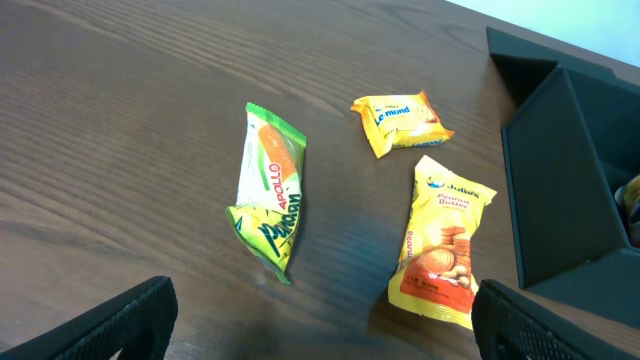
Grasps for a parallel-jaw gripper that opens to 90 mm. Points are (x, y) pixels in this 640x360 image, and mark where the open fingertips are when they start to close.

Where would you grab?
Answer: [[223, 182], [312, 196]]

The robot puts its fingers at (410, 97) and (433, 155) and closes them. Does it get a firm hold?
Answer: Yes

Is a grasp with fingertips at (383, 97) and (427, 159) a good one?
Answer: Yes

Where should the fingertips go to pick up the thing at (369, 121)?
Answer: [[355, 97], [403, 163]]

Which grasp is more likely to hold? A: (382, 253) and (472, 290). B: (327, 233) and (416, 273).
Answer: A

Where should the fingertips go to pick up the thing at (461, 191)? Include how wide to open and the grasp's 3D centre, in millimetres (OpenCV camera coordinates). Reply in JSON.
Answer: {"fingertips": [[398, 190], [474, 238]], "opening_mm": 67, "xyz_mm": [87, 26, 250]}

